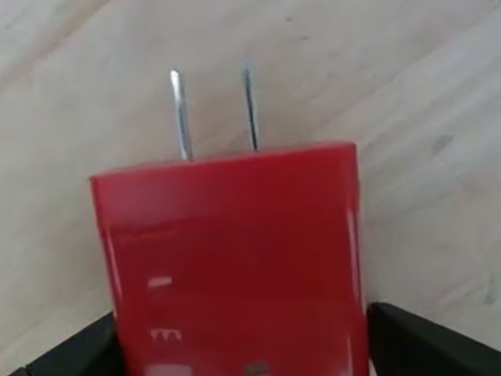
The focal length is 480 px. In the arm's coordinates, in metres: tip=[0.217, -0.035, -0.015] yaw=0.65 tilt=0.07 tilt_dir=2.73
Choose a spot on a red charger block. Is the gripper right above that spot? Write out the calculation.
Red charger block: at (229, 231)
Spot straight below the gripper: (253, 321)
Gap right in the picture ≈ -0.007 m
Gap up in the picture ≈ 0.028 m
Picture right, in the arm's axes = (cos(yaw), sin(yaw)) = (cos(0.65), sin(0.65)) = (0.796, 0.605)
Picture up, in the arm's axes = (-sin(yaw), cos(yaw)) = (-0.605, 0.796)
Move = gap right · picture right + gap up · picture up = -0.007 · (0.796, 0.605) + 0.028 · (-0.605, 0.796) = (-0.023, 0.018) m
New position = tip + move = (0.217, -0.035) + (-0.023, 0.018) = (0.194, -0.017) m
Distance to move = √((-0.023)² + 0.018²) = 0.029 m
Lined up (within 0.02 m)? 0.029 ≥ 0.02, so no
